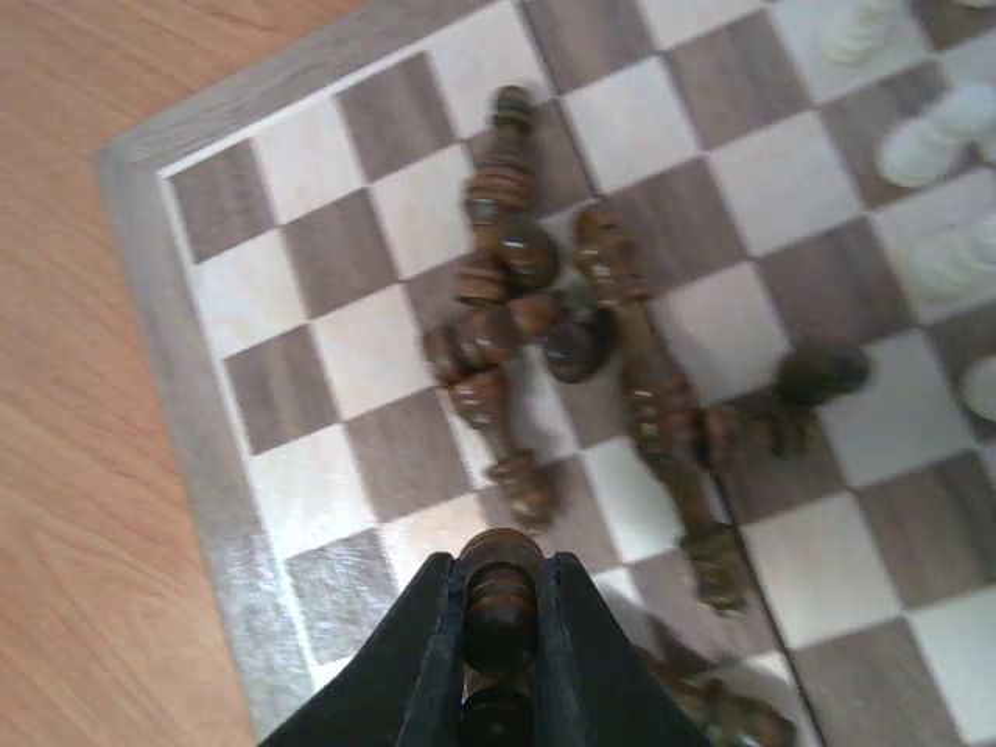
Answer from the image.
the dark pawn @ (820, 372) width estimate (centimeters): 1.4
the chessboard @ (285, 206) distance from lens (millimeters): 180
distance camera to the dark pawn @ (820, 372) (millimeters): 132
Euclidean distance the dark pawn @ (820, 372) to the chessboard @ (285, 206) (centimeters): 15.0
